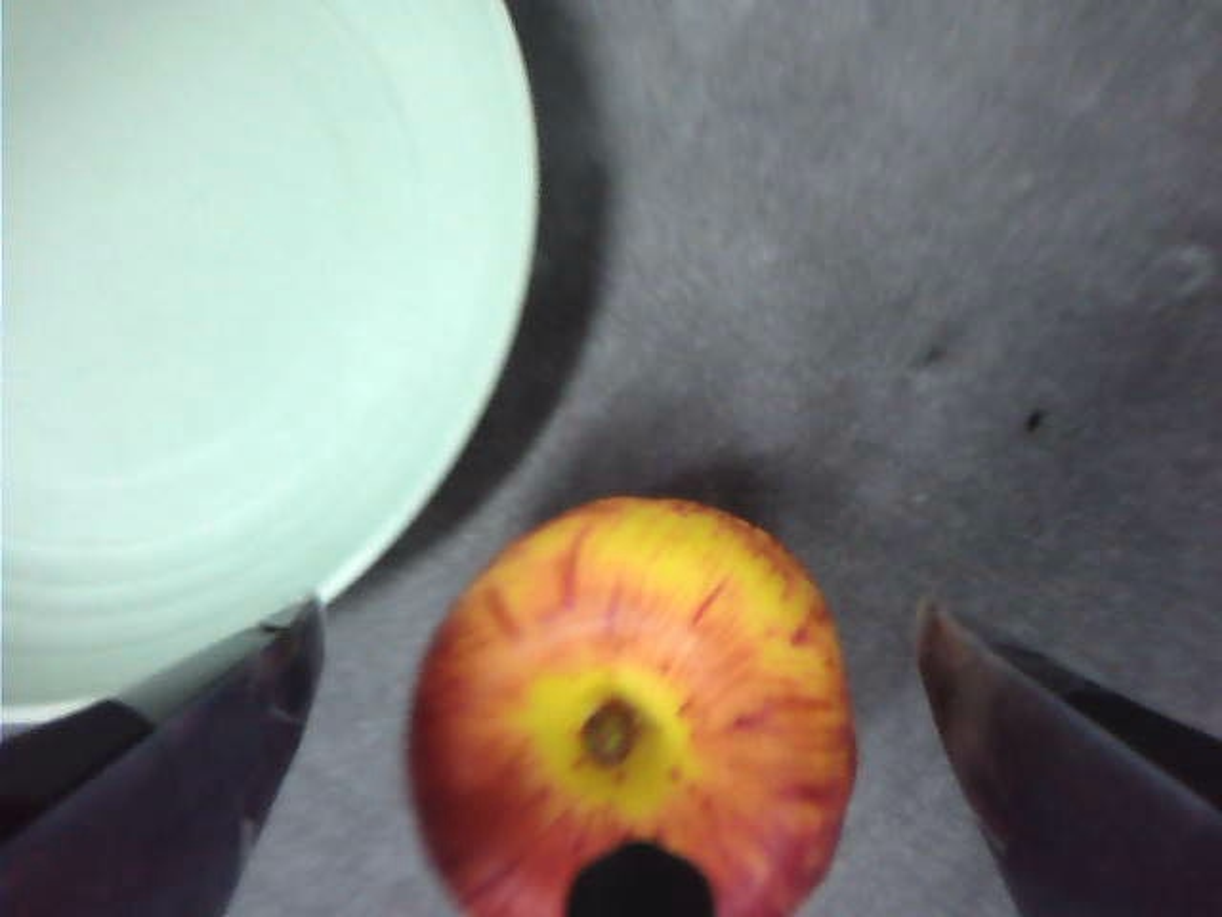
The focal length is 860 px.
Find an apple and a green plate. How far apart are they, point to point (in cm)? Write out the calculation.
Apple: pixel (640, 698), depth ≈ 12.0 cm
Green plate: pixel (231, 325), depth ≈ 18.7 cm
Offset in the image plane ≈ 10.7 cm
Depth offset = 18.7 - 12.0 = 6.7 cm
Straight-line distance = sqrt(offset in the image plane^2 + depth offset^2) = sqrt(10.7^2 + 6.7^2) = 12.6 cm
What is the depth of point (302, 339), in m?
0.186
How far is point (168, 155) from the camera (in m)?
0.190
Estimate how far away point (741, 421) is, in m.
0.185
